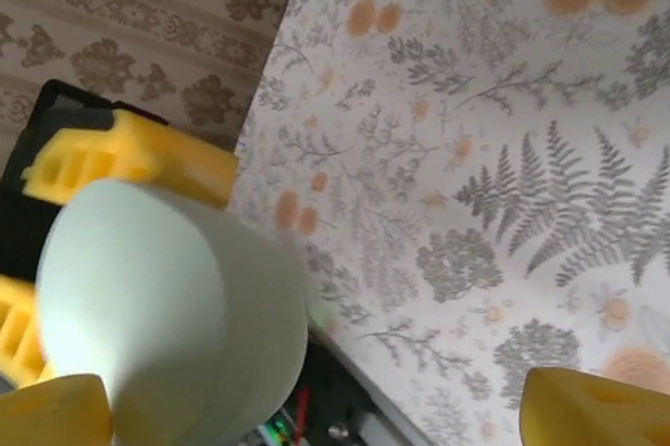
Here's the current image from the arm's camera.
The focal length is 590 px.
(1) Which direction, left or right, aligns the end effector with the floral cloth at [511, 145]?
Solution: right
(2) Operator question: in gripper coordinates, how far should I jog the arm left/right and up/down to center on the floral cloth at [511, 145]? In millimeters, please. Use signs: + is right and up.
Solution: [140, -78]
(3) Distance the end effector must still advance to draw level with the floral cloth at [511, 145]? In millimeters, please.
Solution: 300
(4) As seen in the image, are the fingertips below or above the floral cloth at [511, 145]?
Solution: below
